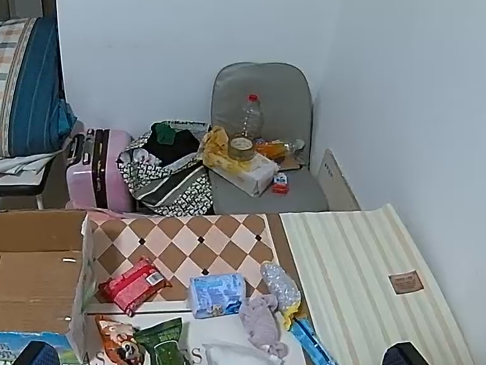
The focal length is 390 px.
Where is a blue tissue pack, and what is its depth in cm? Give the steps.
Position in the image: (218, 295)
Edges: (188, 297), (245, 295)
Span in pixels = √((245 − 188)² + (297 − 295)²) = 57 px
Real span ≈ 9.5 cm
Depth = focal length × real span / span in pixels = 390 × 9.5 / 57 = 65.0 cm
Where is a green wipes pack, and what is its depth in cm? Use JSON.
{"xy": [172, 363], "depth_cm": 53.8}
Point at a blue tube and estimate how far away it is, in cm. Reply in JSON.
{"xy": [322, 360], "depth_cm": 57.6}
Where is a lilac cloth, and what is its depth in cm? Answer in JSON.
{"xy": [263, 322], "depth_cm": 59.7}
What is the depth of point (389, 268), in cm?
74.7
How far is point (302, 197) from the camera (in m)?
1.296
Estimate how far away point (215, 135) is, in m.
1.341
